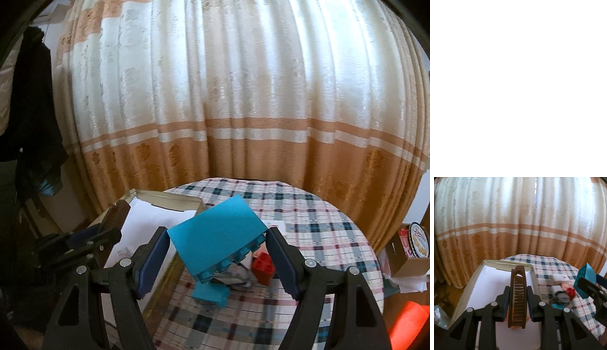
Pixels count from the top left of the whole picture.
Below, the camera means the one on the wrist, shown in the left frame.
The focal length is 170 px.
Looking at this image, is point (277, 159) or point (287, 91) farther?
point (277, 159)

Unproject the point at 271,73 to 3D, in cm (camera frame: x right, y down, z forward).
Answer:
(15.4, -31.6, 36.6)

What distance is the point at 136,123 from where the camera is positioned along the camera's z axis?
0.592 metres

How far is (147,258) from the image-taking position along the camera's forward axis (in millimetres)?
77

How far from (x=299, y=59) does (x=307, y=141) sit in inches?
9.13

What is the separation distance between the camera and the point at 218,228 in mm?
112

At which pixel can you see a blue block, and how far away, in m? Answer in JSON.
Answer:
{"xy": [218, 237], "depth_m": 0.107}

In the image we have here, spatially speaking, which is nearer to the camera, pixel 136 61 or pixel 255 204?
pixel 255 204

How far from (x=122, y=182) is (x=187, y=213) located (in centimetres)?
57.9

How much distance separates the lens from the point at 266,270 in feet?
0.637

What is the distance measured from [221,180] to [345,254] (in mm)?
379

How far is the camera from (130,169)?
2.433 feet

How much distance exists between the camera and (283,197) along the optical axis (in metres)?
0.389

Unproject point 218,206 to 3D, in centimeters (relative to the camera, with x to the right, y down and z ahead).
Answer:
(0.1, 1.6, 12.3)

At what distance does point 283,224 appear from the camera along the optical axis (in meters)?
0.283

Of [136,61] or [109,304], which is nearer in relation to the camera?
[109,304]

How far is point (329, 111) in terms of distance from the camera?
35.3cm

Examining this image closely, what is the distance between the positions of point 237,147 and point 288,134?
16.0 cm
